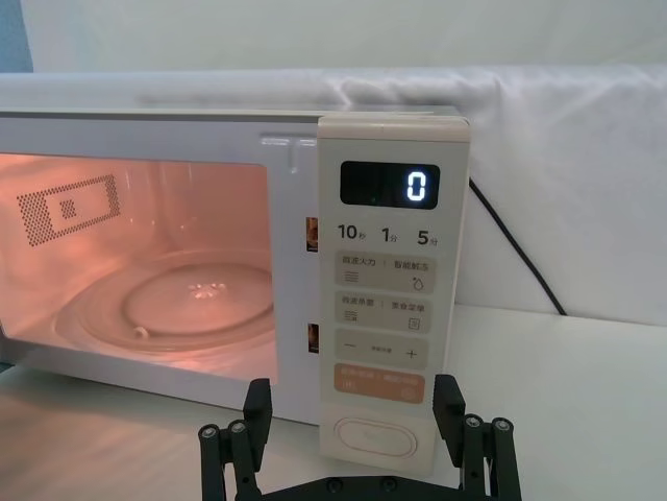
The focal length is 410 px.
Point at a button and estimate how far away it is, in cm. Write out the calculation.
Pixel: (374, 436)
Endpoints: (334, 429), (416, 446)
Apparent size = √((416 − 334)² + (446 − 429)²) = 84 px
Real size ≈ 5.7 cm
Depth = focal length × real size ÷ apparent size = 410 × 5.7 ÷ 84 = 27.8 cm
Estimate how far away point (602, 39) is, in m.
0.502
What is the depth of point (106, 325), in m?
0.408
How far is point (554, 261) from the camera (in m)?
0.507
